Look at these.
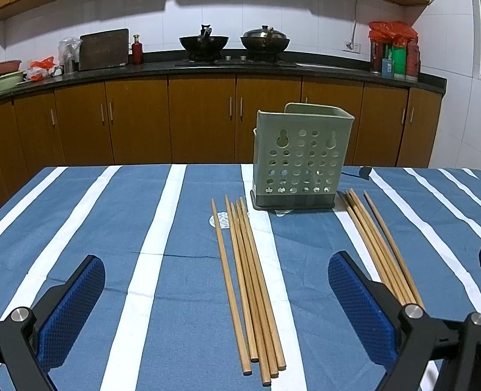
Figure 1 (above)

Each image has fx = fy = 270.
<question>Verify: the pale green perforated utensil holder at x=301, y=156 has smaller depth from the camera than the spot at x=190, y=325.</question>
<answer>no</answer>
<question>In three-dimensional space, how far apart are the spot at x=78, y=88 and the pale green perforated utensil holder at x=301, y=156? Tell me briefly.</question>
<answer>Looks like 150.9 centimetres.</answer>
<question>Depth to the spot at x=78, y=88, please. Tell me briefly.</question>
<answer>That's 129.2 centimetres.</answer>
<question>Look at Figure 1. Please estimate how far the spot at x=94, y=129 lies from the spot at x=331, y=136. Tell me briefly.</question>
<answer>About 151.8 centimetres.</answer>
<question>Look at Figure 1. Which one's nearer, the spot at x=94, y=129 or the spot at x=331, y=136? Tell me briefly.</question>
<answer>The spot at x=331, y=136, it seems.</answer>
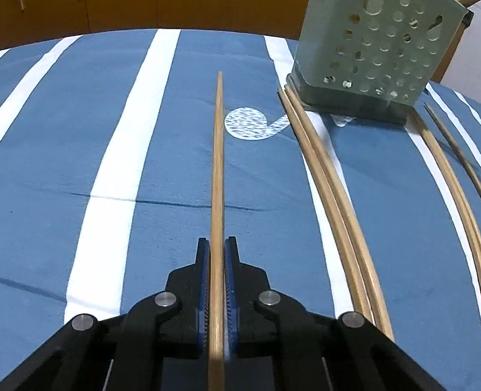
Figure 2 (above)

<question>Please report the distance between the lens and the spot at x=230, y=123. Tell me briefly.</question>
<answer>Roughly 19.1 centimetres.</answer>
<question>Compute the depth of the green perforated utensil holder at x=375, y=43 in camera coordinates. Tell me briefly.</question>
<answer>16.5 centimetres or so.</answer>
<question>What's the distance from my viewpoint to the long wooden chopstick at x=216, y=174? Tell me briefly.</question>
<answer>Somewhere near 15.7 centimetres.</answer>
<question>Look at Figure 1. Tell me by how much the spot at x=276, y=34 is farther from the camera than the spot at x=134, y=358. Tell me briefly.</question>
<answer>By about 125.4 centimetres.</answer>
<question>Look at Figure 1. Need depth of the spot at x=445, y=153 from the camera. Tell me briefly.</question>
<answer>The depth is 156.4 centimetres.</answer>
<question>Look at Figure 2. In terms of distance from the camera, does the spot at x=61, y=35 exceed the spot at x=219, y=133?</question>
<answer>yes</answer>
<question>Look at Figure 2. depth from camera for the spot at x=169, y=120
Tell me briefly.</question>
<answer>Estimated at 18.3 centimetres.</answer>
